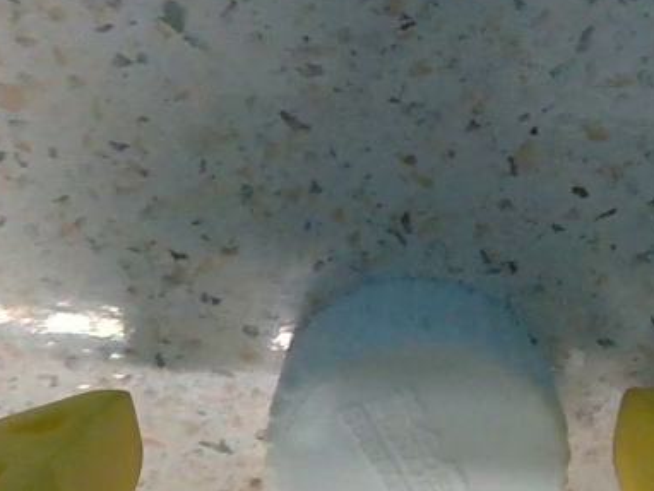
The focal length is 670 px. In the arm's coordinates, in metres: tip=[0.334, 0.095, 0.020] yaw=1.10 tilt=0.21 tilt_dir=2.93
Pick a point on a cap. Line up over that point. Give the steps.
Cap: at (415, 423)
Spot straight below the gripper: (375, 423)
Error right in the picture ≈ 0.005 m
Error up in the picture ≈ 0.005 m
Picture right, in the arm's axes = (cos(yaw), sin(yaw)) = (cos(1.10), sin(1.10)) = (0.454, 0.891)
Picture up, in the arm's axes = (-sin(yaw), cos(yaw)) = (-0.891, 0.454)
Move = error right × picture right + error up × picture up = 0.005 × (0.454, 0.891) + 0.005 × (-0.891, 0.454) = (-0.002, 0.007) m
Target = tip + move = (0.334, 0.095) + (-0.002, 0.007) = (0.332, 0.102) m
Length of the move = √((-0.002)² + 0.007²) = 0.007 m
Lined up before the move (within 0.02 m)? 0.007 < 0.02, so yes
